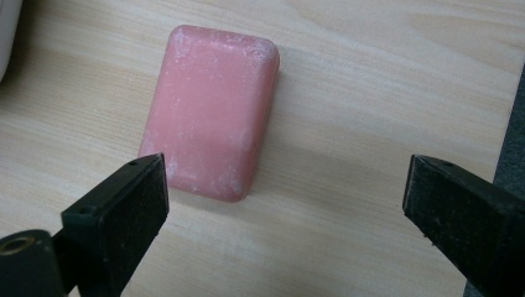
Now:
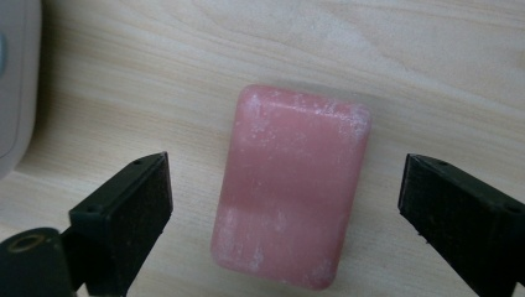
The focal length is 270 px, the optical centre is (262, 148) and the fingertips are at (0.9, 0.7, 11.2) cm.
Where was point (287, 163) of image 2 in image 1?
[202, 83]
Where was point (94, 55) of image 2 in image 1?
[67, 16]
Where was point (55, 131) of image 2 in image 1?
[25, 79]
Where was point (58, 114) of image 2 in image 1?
[31, 65]
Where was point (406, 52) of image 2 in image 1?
[321, 14]
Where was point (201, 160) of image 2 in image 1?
[146, 103]
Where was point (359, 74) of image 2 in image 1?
[282, 32]
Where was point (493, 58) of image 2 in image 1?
[389, 19]
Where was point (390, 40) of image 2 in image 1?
[308, 4]
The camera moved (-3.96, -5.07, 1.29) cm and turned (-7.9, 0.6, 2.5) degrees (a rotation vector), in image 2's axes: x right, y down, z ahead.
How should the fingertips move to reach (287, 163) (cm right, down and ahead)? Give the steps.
Same point in image 1: (202, 83)
Lens distortion: small
Corrected for the turn = (202, 83) rotated by (7.9, -0.6, -2.5) degrees = (193, 45)
Parallax in y = 45 − 163 = -118 px
Pixels from centre = 45 − 148 = -103 px
Depth = (focal length × move down − pixels from centre × move ahead) ÷ parallax = (270 × (-5.07) − (-103) × 1.29) ÷ (-118) = (-1368.9 − (-132.87)) ÷ (-118) = -1236.03 ÷ (-118) = 10.5 cm
Right of the camera = (x − centre x) × depth ÷ focal length = (287 − 262) × 10.5 ÷ 270 = 1.0 cm
Down from the camera = (y − centre y) × depth ÷ focal length = (163 − 148) × 10.5 ÷ 270 = 0.6 cm
Offset = (right, down, depth) − fingertips = (1.0, 0.6, 10.5) − (0.9, 0.7, 11.2) = (0.1, -0.1, -0.7) cm
Between the fingers? yes
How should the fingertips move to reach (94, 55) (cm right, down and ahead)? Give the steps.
Same point in image 1: (67, 16)
Lens distortion: small
Corrected for the turn = (67, 16) rotated by (7.9, -0.6, -2.5) degrees = (40, -25)
Parallax in y = -25 − 55 = -80 px
Pixels from centre = -25 − 148 = -173 px
Depth = (focal length × move down − pixels from centre × move ahead) ÷ parallax = (270 × (-5.07) − (-173) × 1.29) ÷ (-80) = (-1368.9 − (-223.17)) ÷ (-80) = -1145.73 ÷ (-80) = 14.3 cm
Right of the camera = (x − centre x) × depth ÷ focal length = (94 − 262) × 14.3 ÷ 270 = -8.9 cm
Down from the camera = (y − centre y) × depth ÷ focal length = (55 − 148) × 14.3 ÷ 270 = -4.9 cm
Offset = (right, down, depth) − fingertips = (-8.9, -4.9, 14.3) − (0.9, 0.7, 11.2) = (-9.8, -5.6, 3.1) cm
Between the fingers? no
